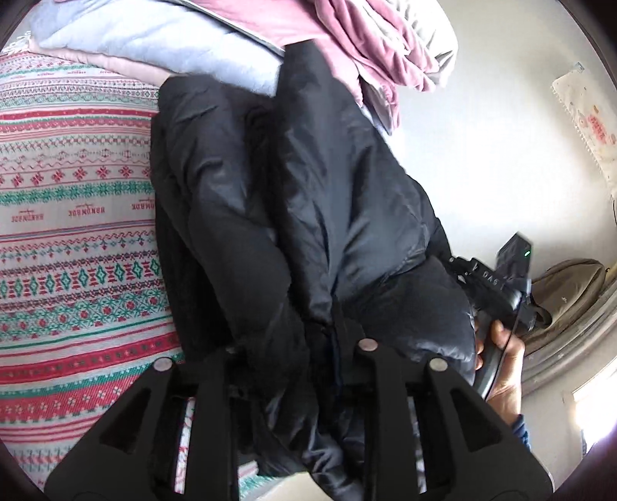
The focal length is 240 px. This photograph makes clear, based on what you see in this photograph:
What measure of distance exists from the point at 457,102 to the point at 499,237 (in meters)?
0.95

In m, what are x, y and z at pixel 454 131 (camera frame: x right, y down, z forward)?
(1.005, -0.761, 1.216)

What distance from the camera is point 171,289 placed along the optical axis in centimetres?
15.9

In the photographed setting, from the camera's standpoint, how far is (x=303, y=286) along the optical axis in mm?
108

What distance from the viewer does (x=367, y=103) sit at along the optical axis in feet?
1.51

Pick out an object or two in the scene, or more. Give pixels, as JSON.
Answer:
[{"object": "pale blue folded blanket", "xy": [162, 42]}, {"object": "black puffer jacket", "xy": [293, 200]}, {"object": "patterned bedspread", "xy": [69, 216]}]

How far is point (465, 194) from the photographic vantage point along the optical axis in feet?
4.24

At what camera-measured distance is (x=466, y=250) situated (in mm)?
1360

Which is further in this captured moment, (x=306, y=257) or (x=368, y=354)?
(x=306, y=257)

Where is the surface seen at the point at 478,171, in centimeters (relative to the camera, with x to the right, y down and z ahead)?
(114.3, -48.5, 119.7)

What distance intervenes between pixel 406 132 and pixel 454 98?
0.46 meters

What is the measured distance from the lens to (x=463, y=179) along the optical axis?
1274mm

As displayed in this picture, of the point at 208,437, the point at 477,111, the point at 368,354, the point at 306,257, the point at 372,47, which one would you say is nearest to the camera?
the point at 208,437

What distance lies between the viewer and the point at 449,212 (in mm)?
1385

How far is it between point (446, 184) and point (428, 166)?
173 millimetres

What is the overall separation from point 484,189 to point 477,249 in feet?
1.35

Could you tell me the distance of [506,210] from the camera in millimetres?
1138

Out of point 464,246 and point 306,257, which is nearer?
point 306,257
